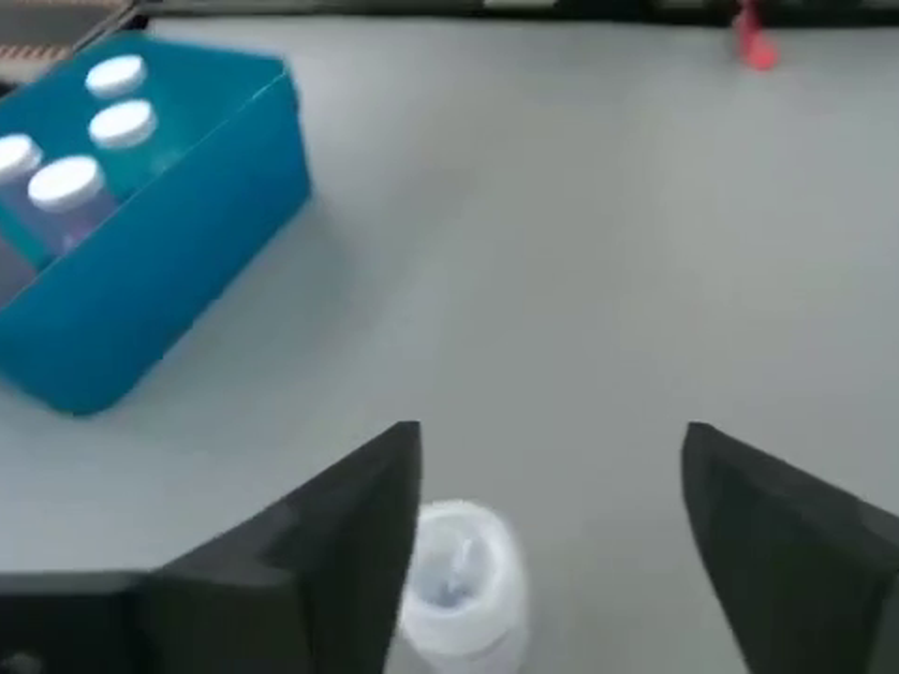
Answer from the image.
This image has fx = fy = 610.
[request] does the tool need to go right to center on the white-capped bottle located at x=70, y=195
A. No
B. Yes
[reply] A
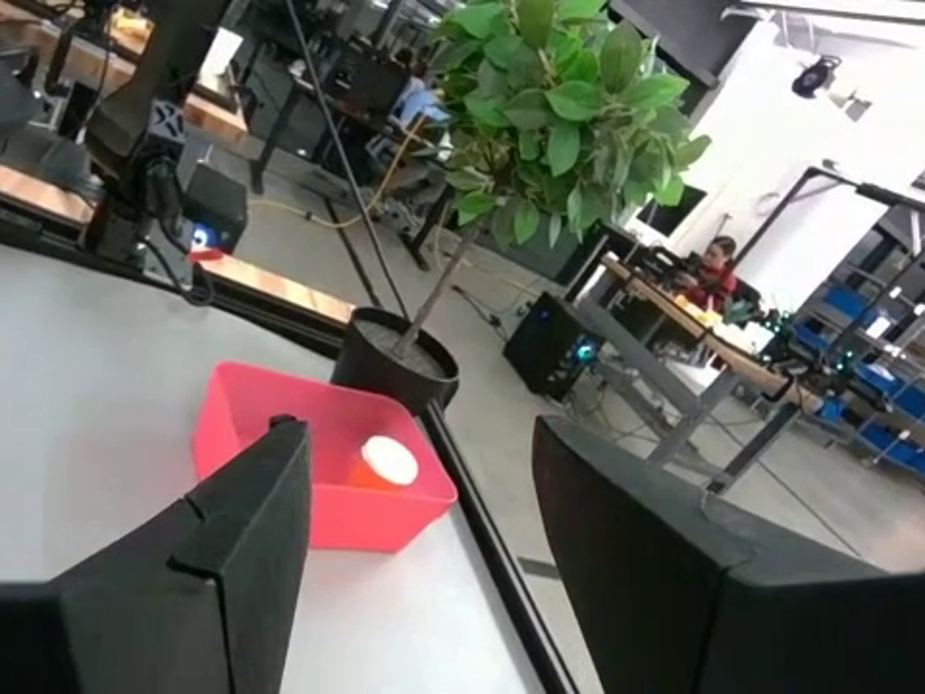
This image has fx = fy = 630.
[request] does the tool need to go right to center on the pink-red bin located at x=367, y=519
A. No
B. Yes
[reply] A
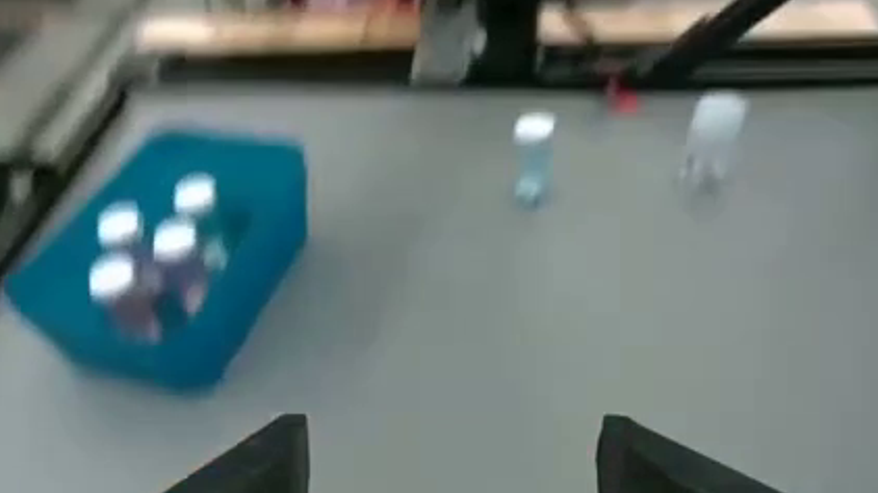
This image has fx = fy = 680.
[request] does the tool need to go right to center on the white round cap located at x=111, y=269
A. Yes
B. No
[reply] B
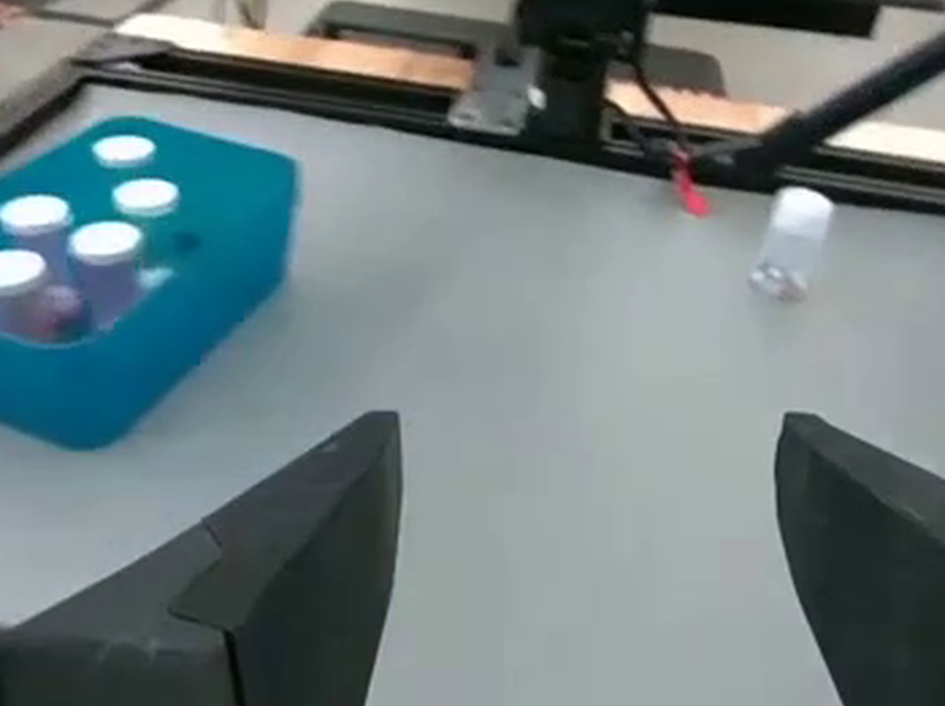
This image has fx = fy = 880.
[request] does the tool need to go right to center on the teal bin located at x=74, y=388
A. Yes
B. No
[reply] B
